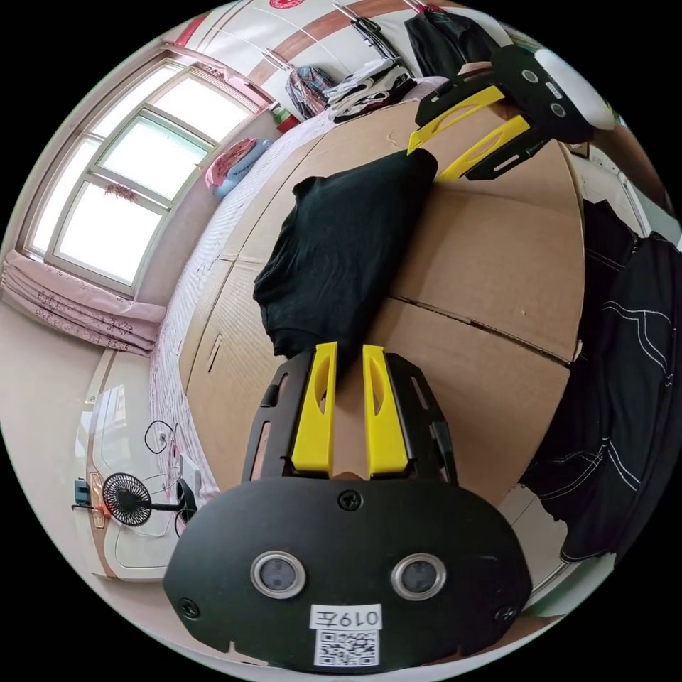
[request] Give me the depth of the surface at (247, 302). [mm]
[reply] About 416 millimetres.
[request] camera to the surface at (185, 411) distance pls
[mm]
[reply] Estimated at 574 millimetres.
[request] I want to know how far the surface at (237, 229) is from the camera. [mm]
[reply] It's about 675 millimetres away.
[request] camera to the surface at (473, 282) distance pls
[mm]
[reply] Looks like 168 millimetres.
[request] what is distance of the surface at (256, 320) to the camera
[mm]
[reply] Somewhere near 371 millimetres.
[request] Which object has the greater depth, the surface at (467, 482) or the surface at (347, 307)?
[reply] The farther one is the surface at (347, 307).
